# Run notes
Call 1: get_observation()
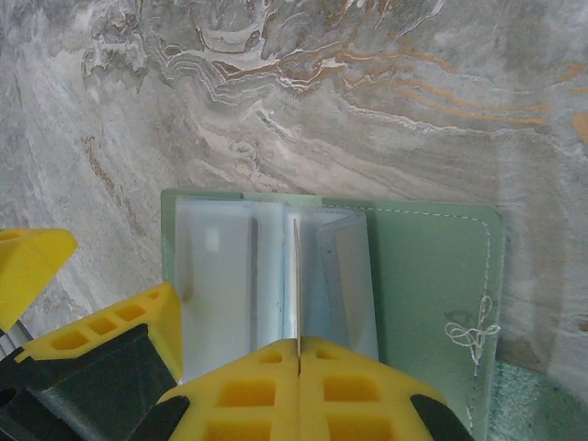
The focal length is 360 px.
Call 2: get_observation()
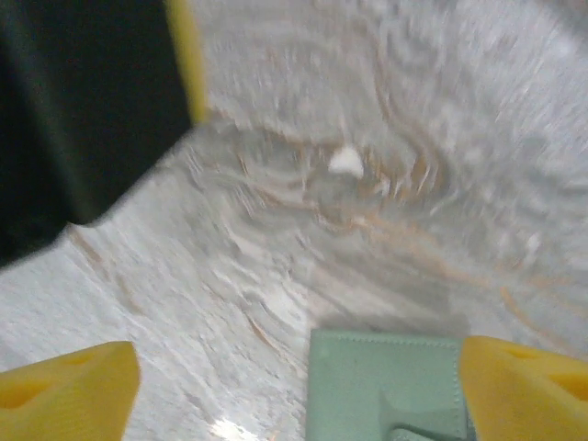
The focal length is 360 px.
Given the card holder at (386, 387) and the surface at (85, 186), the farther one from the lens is the card holder at (386, 387).
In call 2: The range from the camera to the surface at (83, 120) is 0.070 m.
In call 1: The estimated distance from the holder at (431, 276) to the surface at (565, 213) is 0.037 m.
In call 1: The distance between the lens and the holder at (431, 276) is 0.106 m.
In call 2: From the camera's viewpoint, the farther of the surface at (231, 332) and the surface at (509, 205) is the surface at (231, 332).
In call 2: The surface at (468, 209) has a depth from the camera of 0.187 m.
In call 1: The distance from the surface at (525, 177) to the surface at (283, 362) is 0.076 m.
